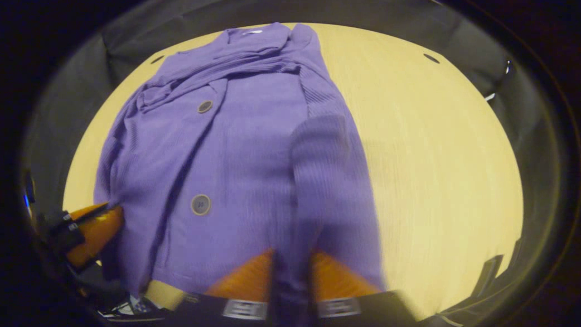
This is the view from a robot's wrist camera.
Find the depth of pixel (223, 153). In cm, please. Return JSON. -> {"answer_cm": 17.2}
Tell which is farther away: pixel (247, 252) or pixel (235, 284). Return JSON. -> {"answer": "pixel (247, 252)"}
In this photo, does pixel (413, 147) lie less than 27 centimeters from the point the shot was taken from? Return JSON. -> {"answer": true}
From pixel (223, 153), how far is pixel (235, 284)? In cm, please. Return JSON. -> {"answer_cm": 13.5}
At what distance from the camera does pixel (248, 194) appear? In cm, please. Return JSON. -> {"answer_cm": 15.0}
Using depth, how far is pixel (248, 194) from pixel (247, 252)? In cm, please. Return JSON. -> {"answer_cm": 5.6}
